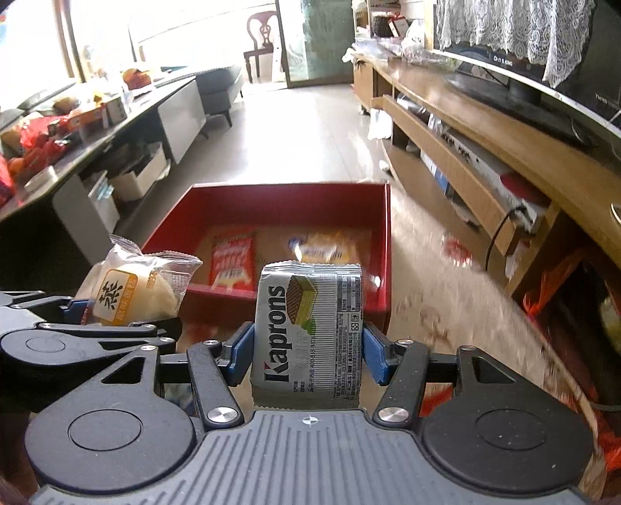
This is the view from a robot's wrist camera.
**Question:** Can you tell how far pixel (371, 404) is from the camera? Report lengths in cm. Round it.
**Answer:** 23cm

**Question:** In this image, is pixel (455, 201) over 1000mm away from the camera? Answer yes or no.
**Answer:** no

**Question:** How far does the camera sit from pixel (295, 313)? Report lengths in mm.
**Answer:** 126mm

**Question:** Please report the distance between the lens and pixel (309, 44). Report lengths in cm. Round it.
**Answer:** 210cm

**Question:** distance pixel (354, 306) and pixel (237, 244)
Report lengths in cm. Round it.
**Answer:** 29cm

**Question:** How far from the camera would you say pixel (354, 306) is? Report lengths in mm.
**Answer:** 126mm

